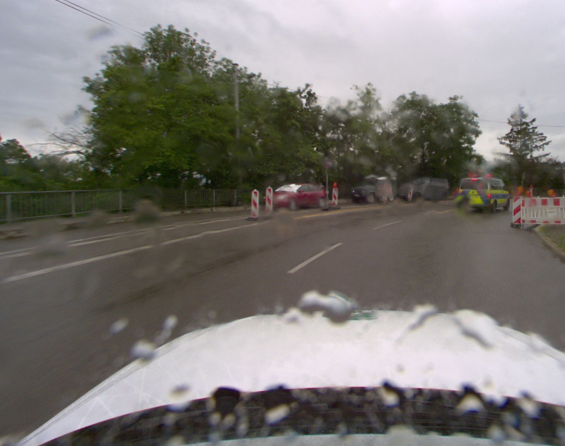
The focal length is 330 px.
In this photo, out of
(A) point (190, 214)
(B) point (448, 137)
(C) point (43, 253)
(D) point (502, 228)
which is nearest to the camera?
(C) point (43, 253)

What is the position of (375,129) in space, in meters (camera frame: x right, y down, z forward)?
(7.93, -7.79, 26.85)

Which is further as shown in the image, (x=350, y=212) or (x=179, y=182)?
(x=179, y=182)

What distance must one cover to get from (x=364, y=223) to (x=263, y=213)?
18.6 ft

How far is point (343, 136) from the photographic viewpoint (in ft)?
100

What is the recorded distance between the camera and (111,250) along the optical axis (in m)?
8.55

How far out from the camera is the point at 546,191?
3548 centimetres

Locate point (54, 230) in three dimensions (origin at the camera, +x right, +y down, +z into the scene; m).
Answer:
(-6.52, 0.13, 11.40)

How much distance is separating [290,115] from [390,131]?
11.7m

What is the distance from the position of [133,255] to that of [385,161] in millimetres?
29612

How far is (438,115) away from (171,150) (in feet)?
80.2

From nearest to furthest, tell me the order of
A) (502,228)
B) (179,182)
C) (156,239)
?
(156,239) → (502,228) → (179,182)

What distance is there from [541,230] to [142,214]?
50.1ft

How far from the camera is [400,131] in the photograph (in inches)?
1303

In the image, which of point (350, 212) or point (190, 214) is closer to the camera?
point (190, 214)

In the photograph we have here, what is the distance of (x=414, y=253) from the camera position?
7.19 m

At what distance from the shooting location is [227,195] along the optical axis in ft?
74.0

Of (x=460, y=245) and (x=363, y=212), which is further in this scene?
(x=363, y=212)

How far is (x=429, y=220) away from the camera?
13502mm

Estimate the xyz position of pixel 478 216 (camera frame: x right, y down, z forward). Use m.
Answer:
(9.51, -0.22, 14.92)

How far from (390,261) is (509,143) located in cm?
4866

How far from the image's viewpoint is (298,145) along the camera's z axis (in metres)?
24.4

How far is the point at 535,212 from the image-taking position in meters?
17.1
